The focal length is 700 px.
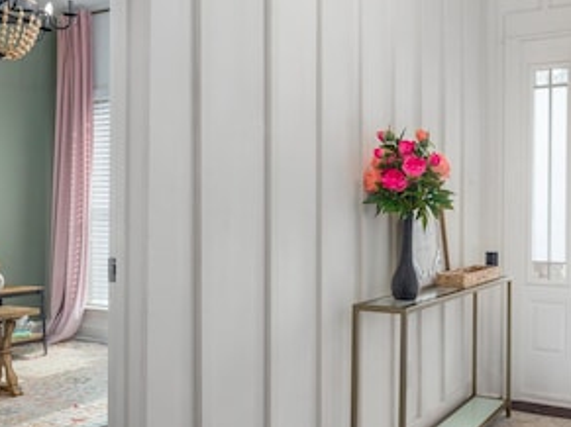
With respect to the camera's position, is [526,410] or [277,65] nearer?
[277,65]

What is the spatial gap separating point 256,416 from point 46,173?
491 cm

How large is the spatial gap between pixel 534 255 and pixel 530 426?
1.03 meters

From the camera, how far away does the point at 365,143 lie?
2.83 meters

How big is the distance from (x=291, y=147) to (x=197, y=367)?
0.81 m

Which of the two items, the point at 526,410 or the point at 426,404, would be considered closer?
the point at 426,404

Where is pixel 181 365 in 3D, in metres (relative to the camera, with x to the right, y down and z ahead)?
(-0.27, 0.40, 1.89)

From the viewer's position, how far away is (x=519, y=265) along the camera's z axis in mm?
4272

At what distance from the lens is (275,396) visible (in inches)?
89.1

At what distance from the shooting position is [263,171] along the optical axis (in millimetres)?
2217

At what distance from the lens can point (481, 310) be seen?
4.22m

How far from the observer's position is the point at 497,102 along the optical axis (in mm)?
4295

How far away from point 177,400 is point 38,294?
16.2ft

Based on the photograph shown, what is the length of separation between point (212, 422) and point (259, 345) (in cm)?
29

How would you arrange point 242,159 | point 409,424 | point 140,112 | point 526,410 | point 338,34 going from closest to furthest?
point 140,112, point 242,159, point 338,34, point 409,424, point 526,410

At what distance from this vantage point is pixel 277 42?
2268mm

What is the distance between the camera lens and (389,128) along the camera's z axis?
120 inches

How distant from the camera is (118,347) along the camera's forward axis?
5.88 feet

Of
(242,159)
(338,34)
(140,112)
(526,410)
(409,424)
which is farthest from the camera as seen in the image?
(526,410)

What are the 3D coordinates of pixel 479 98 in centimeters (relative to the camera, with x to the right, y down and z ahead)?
(119, -70, 416)

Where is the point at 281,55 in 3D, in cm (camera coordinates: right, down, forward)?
(-1, -52, 229)

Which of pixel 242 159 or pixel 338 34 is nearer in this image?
pixel 242 159

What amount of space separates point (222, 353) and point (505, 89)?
2990mm
